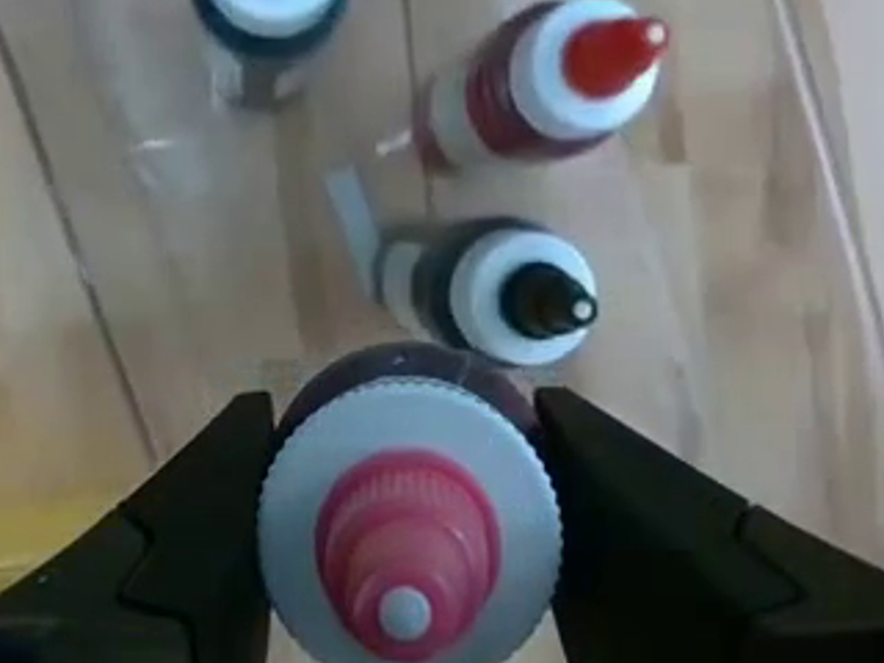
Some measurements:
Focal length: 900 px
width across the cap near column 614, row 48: 2 centimetres
